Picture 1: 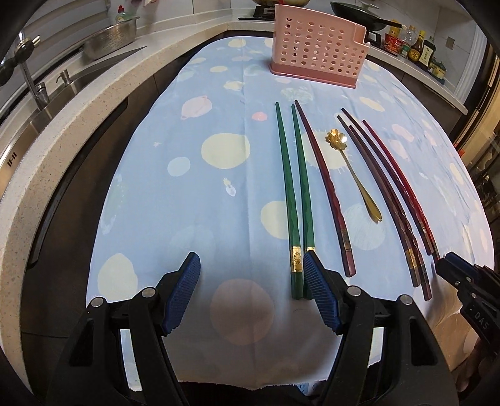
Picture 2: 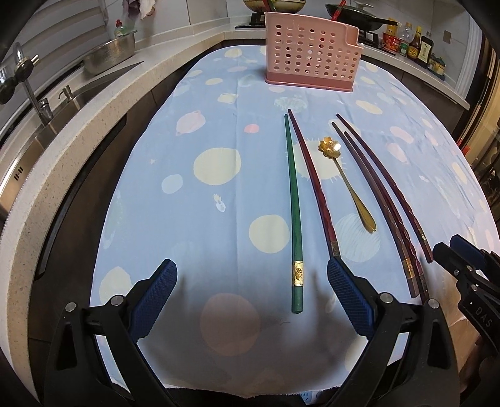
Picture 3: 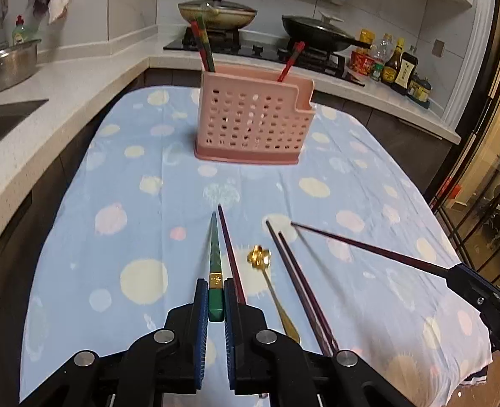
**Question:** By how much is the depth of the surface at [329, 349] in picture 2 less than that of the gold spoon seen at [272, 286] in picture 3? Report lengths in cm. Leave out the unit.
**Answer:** 17.3

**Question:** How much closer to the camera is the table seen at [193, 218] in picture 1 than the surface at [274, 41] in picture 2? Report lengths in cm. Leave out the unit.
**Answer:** 8.5

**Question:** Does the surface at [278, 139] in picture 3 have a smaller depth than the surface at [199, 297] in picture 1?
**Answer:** Nope

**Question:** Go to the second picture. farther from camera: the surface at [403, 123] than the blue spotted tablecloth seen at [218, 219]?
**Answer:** Yep

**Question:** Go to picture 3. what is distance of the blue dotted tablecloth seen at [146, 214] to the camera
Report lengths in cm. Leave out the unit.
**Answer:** 30.8

